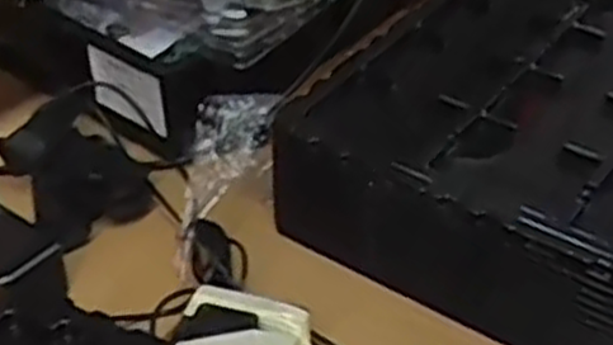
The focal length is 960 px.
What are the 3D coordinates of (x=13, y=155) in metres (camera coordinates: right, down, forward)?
(-0.222, -0.013, 0.732)

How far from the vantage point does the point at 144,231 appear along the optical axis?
76.6 centimetres

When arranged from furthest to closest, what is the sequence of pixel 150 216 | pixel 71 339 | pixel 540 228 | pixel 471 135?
1. pixel 150 216
2. pixel 471 135
3. pixel 540 228
4. pixel 71 339

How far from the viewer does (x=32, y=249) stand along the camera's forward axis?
686 millimetres

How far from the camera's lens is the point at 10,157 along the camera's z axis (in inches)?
28.93

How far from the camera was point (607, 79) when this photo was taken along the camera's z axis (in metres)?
0.807

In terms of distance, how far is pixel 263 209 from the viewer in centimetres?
73.2

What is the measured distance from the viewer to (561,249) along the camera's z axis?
0.582 metres

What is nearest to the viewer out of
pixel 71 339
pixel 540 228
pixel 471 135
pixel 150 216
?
pixel 71 339

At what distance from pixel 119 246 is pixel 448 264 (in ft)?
0.899

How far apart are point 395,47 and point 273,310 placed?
260 mm

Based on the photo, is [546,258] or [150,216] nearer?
[546,258]

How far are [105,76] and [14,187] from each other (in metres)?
0.114

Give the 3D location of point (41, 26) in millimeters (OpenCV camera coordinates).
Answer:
(-216, -119, 788)

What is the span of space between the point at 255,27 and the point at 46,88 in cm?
22.4

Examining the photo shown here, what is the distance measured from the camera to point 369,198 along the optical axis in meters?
0.663

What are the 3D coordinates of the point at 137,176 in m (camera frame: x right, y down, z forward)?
(-0.131, 0.004, 0.748)

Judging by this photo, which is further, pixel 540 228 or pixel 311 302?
pixel 311 302

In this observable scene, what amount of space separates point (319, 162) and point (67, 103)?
241mm

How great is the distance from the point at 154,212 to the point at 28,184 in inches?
3.93

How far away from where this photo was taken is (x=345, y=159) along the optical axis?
65.7 centimetres

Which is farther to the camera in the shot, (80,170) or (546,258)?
(80,170)

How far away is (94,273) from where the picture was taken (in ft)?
2.567
